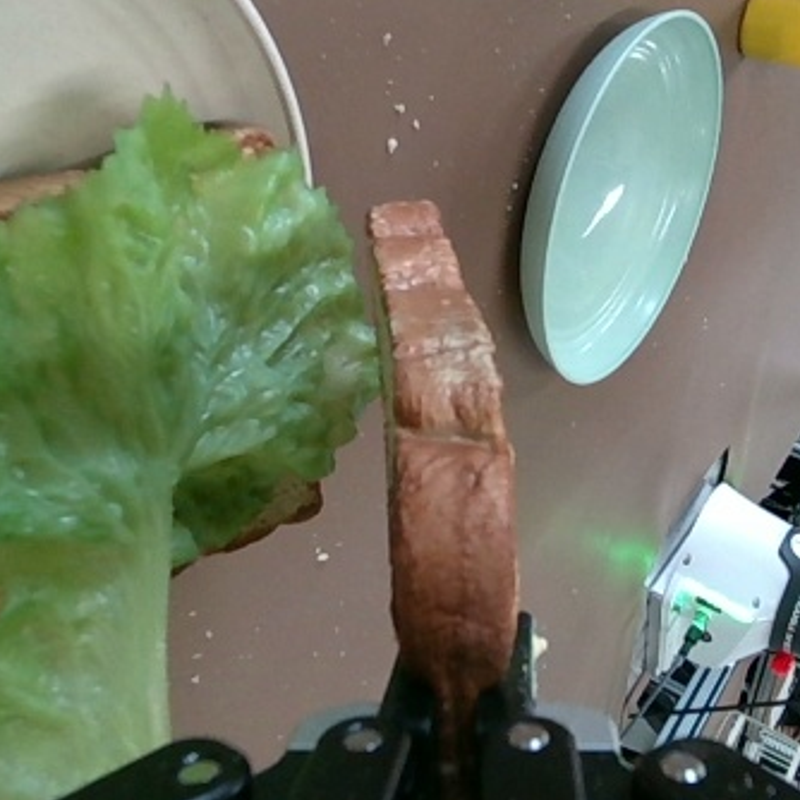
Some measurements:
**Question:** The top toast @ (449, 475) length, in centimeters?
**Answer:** 9.1 cm

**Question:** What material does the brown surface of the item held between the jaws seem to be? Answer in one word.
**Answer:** Bread

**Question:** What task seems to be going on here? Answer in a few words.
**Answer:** Making a sandwich

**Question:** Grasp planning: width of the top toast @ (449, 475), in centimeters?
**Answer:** 1.7 cm

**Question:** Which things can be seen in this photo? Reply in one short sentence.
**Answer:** There is a lettuce leaf, bread, a plate, a pale green dish, a black gripper and some electronic equipment on a brown surface.

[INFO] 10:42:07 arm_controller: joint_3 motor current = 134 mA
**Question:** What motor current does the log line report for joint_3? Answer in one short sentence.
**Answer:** The log reports a motor current of 134 mA for joint_3.

